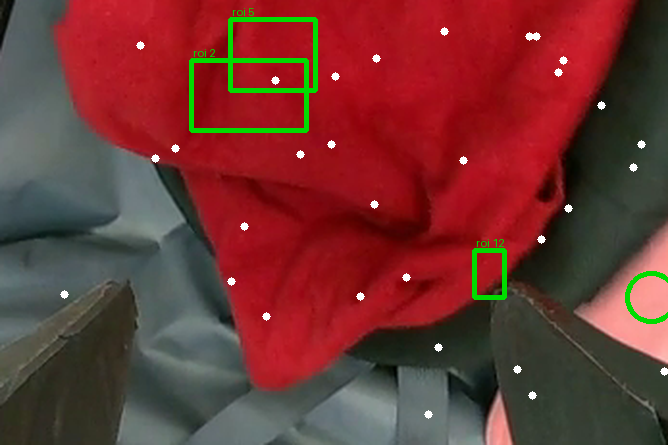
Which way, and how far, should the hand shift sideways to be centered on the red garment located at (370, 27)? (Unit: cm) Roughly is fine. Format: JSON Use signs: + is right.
{"right_cm": 2}
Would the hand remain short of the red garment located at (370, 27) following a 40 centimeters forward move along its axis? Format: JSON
{"result": false}
